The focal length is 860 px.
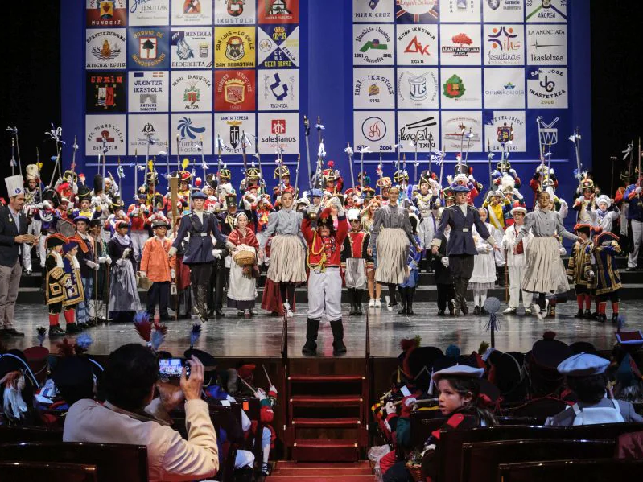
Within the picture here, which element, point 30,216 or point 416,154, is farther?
point 416,154

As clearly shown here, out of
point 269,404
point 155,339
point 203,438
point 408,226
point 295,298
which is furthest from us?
point 295,298

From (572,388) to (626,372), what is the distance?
1184 millimetres

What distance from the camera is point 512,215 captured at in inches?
435

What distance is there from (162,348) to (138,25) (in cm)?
1032

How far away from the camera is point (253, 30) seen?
16270mm

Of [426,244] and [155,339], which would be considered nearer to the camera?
[155,339]

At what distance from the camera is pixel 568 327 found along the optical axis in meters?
8.94

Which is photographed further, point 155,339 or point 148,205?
point 148,205

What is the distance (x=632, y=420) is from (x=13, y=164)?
39.2 ft

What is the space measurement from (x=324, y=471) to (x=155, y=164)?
1067 centimetres

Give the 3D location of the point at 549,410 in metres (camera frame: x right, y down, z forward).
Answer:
(1.10, 0.82, 4.14)

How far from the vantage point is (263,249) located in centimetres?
978

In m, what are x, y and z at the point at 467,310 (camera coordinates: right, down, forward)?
(1.76, 0.83, 10.33)

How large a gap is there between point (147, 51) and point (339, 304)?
10214 mm

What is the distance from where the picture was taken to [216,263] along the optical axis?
10.4 m

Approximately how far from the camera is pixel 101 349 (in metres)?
7.78

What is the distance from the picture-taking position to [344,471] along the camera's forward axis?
6588 mm

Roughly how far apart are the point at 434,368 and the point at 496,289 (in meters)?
7.09

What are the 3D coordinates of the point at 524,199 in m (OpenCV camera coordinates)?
(3.86, -0.80, 16.31)

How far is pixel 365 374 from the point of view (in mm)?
7113

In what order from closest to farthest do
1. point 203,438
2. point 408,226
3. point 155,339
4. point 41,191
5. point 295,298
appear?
point 203,438 < point 155,339 < point 408,226 < point 295,298 < point 41,191

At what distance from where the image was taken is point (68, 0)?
53.5 feet
